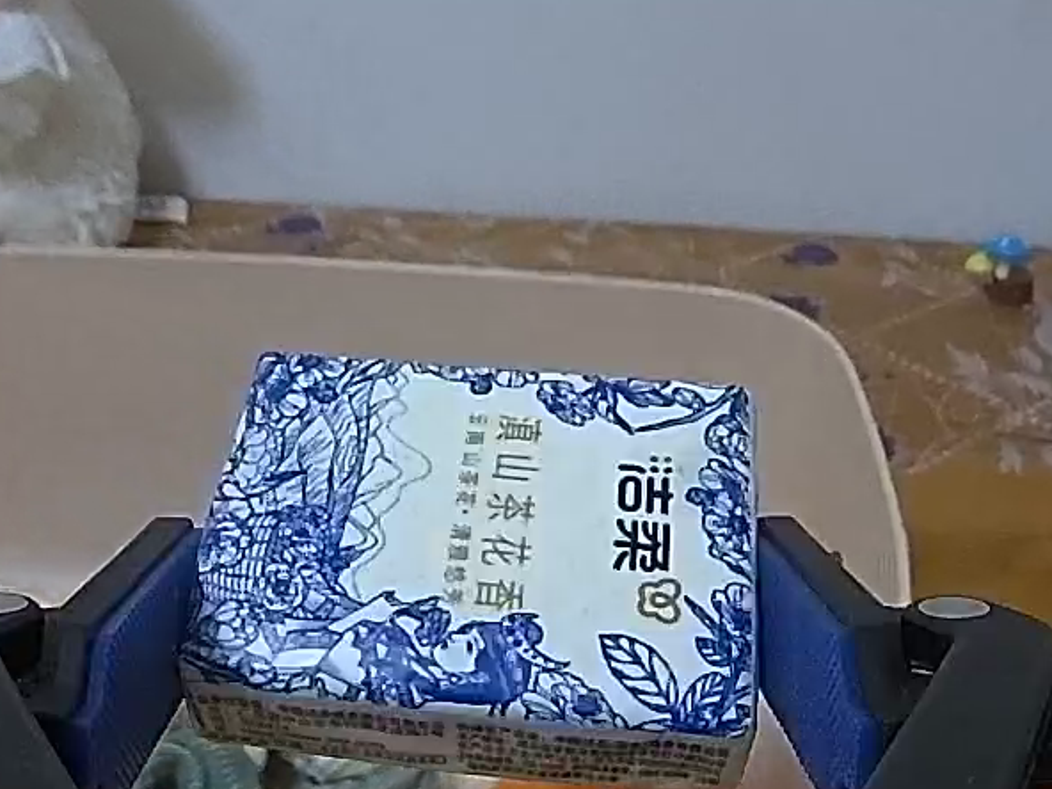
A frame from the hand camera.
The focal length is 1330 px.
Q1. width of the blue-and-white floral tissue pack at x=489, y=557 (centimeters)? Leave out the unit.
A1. 5.4

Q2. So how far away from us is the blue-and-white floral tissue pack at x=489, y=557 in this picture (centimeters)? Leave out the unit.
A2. 12.5

